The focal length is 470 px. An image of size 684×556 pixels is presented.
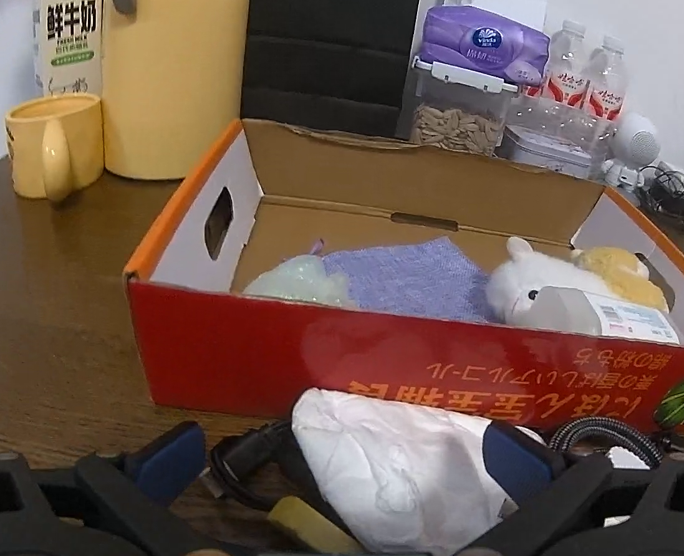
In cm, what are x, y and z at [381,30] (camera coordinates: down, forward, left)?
(-27.2, 45.8, -4.3)

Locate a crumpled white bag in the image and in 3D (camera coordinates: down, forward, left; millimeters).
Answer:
(399,469), at (67, 152, -20)

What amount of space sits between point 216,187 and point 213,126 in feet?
0.544

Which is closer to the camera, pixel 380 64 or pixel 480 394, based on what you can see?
pixel 480 394

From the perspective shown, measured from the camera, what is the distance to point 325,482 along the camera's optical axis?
0.486ft

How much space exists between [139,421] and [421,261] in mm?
218

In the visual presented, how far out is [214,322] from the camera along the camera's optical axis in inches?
6.57

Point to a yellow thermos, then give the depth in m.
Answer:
(174,38), 0.338 m

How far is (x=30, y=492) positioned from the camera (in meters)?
0.067

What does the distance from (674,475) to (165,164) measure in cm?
42.2

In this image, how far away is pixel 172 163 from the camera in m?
0.398

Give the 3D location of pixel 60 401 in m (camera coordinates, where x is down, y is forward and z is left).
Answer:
(0.057, 0.191, 0.138)

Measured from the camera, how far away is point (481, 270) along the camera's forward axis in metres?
0.330

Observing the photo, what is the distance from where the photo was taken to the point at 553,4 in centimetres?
51.6

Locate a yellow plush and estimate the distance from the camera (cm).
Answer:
(623, 272), 25.4 cm

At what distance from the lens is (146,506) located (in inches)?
2.75

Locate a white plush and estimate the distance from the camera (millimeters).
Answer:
[524,285], 253 millimeters

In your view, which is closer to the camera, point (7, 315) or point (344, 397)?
point (344, 397)

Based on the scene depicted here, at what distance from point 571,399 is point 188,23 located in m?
0.387

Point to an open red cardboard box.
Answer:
[287, 356]

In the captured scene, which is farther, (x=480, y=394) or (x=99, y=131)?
(x=99, y=131)

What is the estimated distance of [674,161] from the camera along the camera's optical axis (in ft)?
2.055

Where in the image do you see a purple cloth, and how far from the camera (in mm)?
[405,275], 313 mm
